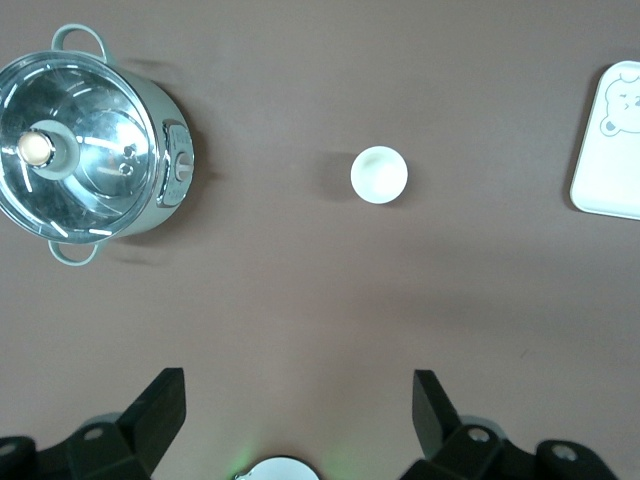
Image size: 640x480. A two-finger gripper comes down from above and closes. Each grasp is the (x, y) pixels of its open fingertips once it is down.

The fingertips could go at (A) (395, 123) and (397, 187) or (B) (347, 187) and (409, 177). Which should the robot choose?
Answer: B

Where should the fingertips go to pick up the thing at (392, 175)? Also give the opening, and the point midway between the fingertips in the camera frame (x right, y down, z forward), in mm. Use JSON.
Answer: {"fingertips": [[376, 206], [377, 143]], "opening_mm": 90, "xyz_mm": [78, -100, 563]}

